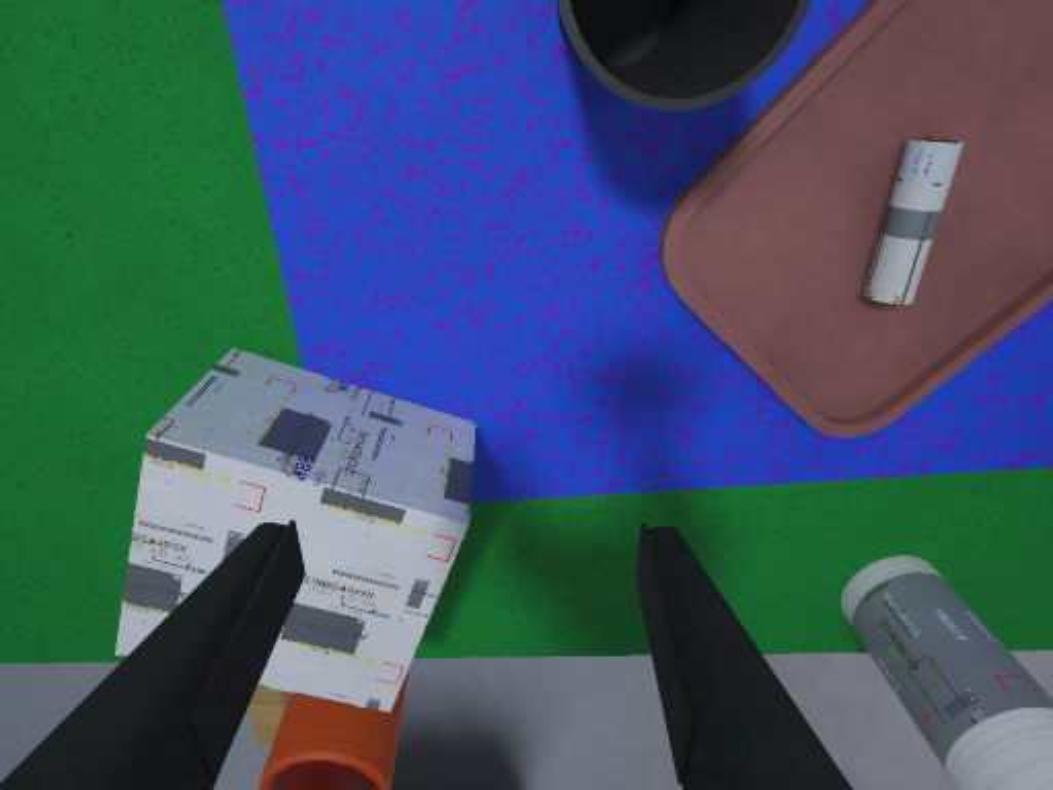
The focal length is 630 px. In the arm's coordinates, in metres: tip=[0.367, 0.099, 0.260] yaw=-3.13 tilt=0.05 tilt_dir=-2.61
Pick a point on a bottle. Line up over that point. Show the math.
Bottle: at (953, 677)
Going straight down, the gripper lands at: (487, 262)
Error right in the image: about 0.233 m
Error up in the image: about -0.192 m
Image right, in the arm's axes = (cos(yaw), sin(yaw)) = (cos(-3.13), sin(-3.13)) = (-1.000, -0.012)
Image up, in the arm's axes = (-sin(yaw), cos(yaw)) = (0.012, -1.000)
Move = error right * image right + error up * image up = 0.233 * (-1.000, -0.012) + (-0.192) * (0.012, -1.000) = (-0.235, 0.189) m
Target = tip + move = (0.367, 0.099) + (-0.235, 0.189) = (0.132, 0.288) m
Length of the move = sqrt((-0.235)^2 + 0.189^2) = 0.302 m
Lined up already (within 0.02 m)? 0.302 >= 0.02, so no
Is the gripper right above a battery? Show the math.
Battery: at (912, 219)
Going straight down, the gripper lands at: (487, 262)
Error right in the image: about 0.186 m
Error up in the image: about 0.024 m
Image right, in the arm's axes = (cos(yaw), sin(yaw)) = (cos(-3.13), sin(-3.13)) = (-1.000, -0.012)
Image up, in the arm's axes = (-sin(yaw), cos(yaw)) = (0.012, -1.000)
Move = error right * image right + error up * image up = 0.186 * (-1.000, -0.012) + 0.024 * (0.012, -1.000) = (-0.186, -0.026) m
Target = tip + move = (0.367, 0.099) + (-0.186, -0.026) = (0.181, 0.073) m
Length of the move = sqrt((-0.186)^2 + (-0.026)^2) = 0.188 m
Lined up (within 0.02 m)? 0.188 >= 0.02, so no
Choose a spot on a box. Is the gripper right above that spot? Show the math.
Box: at (346, 505)
Going straight down, the gripper lands at: (487, 262)
Error right in the image: about -0.056 m
Error up in the image: about -0.075 m
Image right, in the arm's axes = (cos(yaw), sin(yaw)) = (cos(-3.13), sin(-3.13)) = (-1.000, -0.012)
Image up, in the arm's axes = (-sin(yaw), cos(yaw)) = (0.012, -1.000)
Move = error right * image right + error up * image up = -0.056 * (-1.000, -0.012) + (-0.075) * (0.012, -1.000) = (0.055, 0.076) m
Target = tip + move = (0.367, 0.099) + (0.055, 0.076) = (0.422, 0.175) m
Length of the move = sqrt(0.055^2 + 0.076^2) = 0.094 m
Lined up (within 0.02 m)? 0.094 >= 0.02, so no
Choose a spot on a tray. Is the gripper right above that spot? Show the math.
Tray: at (827, 200)
Going straight down, the gripper lands at: (487, 262)
Error right in the image: about 0.157 m
Error up in the image: about 0.028 m
Image right, in the arm's axes = (cos(yaw), sin(yaw)) = (cos(-3.13), sin(-3.13)) = (-1.000, -0.012)
Image up, in the arm's axes = (-sin(yaw), cos(yaw)) = (0.012, -1.000)
Move = error right * image right + error up * image up = 0.157 * (-1.000, -0.012) + 0.028 * (0.012, -1.000) = (-0.157, -0.030) m
Target = tip + move = (0.367, 0.099) + (-0.157, -0.030) = (0.210, 0.069) m
Length of the move = sqrt((-0.157)^2 + (-0.030)^2) = 0.160 m
Lined up (within 0.02 m)? 0.160 >= 0.02, so no
